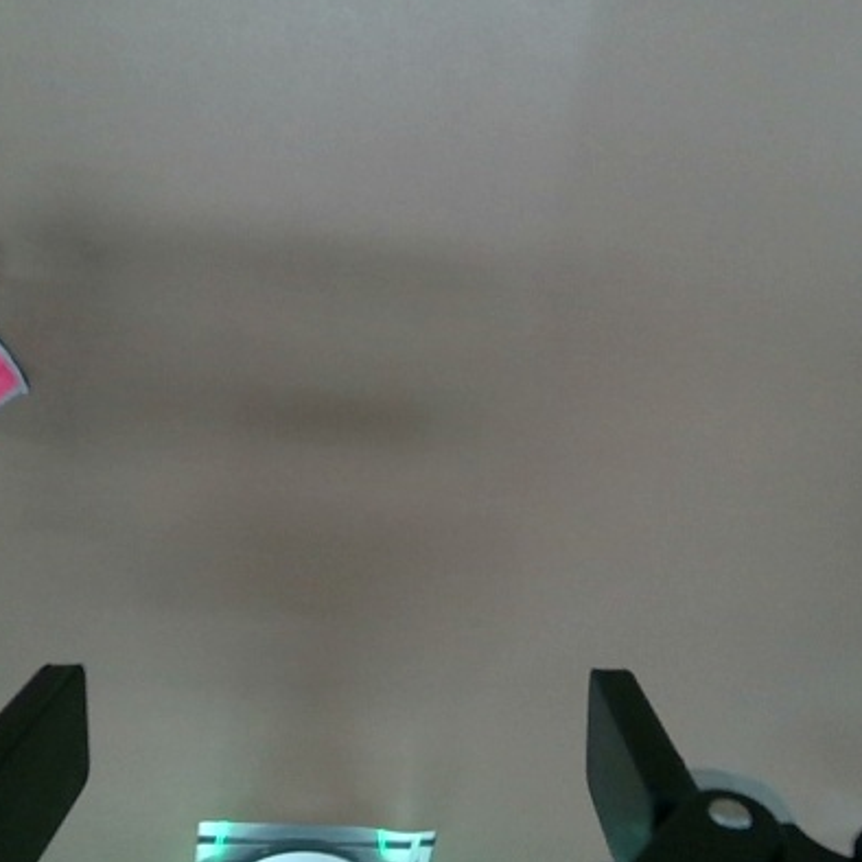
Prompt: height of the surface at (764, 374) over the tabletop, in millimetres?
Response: 0 mm

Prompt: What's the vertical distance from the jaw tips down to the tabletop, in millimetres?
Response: 397 mm

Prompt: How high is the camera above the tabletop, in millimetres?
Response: 533 mm

